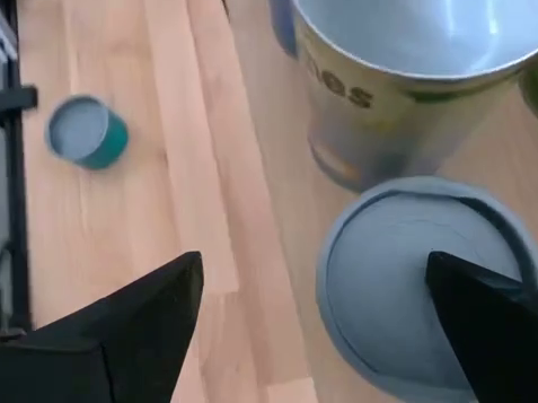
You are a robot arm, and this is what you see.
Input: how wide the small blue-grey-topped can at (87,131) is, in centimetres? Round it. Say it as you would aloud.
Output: Seven centimetres.
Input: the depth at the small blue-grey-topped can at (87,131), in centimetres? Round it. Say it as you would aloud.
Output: Thirty-four centimetres.
